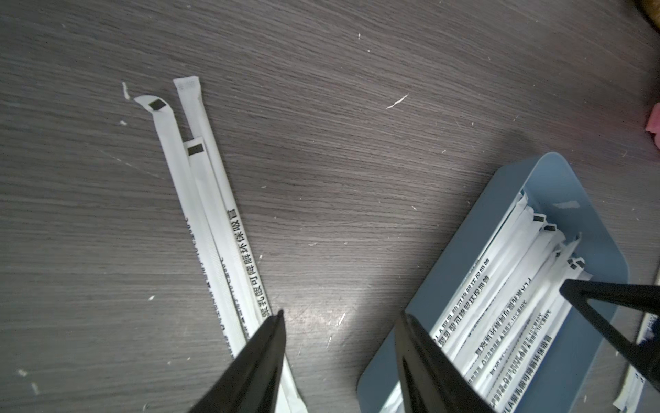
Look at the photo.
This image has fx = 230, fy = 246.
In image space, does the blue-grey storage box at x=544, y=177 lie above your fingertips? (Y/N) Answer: Y
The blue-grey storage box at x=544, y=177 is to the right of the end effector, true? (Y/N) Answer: Y
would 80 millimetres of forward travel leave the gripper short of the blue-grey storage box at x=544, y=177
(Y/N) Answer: Y
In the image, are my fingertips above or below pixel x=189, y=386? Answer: above
